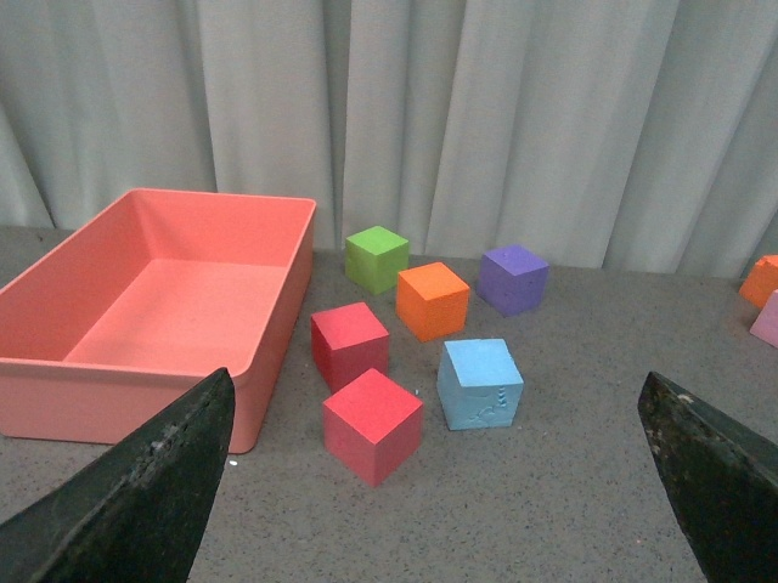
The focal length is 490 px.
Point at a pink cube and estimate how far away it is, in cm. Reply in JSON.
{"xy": [373, 418], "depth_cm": 38.2}
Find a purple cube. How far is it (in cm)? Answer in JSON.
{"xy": [512, 278], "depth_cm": 58.0}
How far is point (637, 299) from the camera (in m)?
0.661
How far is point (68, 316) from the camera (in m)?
0.501
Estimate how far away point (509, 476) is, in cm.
41.1
